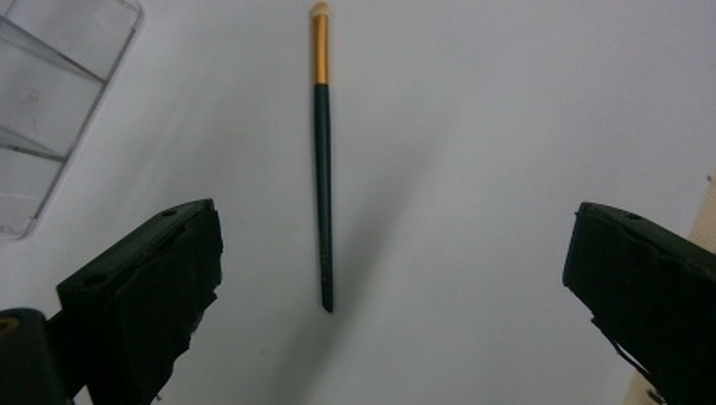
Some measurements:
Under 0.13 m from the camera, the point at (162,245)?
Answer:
Yep.
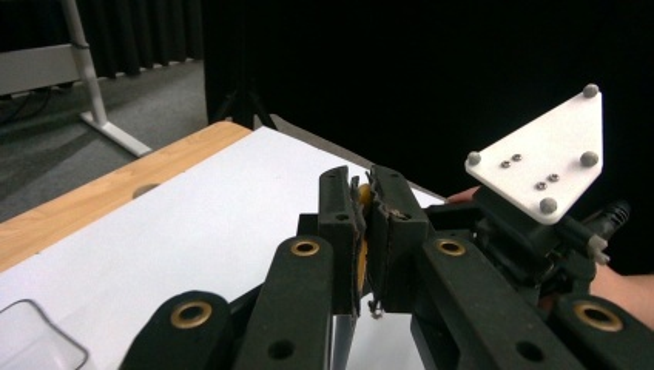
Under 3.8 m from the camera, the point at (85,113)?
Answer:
Yep.
